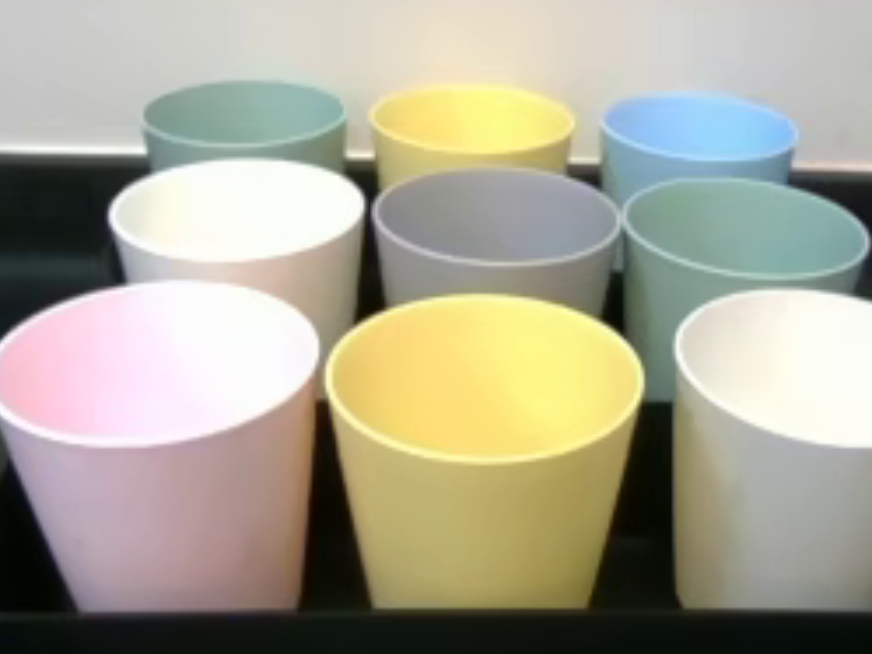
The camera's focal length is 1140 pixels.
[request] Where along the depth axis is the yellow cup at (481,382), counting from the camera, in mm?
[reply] 301
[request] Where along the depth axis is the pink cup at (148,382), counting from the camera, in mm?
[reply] 296
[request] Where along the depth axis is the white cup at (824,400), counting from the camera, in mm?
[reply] 311
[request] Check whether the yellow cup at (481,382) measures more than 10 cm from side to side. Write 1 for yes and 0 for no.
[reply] 0
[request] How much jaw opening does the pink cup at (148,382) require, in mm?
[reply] 64
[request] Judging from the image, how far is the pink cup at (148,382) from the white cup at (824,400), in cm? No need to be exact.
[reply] 18
